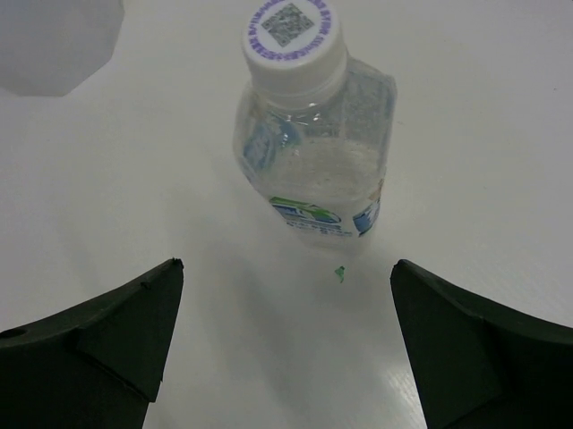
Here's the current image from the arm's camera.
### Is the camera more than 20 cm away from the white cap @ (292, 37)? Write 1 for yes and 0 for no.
0

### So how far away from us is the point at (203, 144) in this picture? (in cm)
32.1 cm

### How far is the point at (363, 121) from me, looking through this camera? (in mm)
123 mm

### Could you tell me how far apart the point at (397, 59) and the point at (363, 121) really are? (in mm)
223 mm

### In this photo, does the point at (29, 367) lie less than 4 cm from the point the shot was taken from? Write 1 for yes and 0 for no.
0

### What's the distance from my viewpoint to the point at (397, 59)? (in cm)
30.7 cm

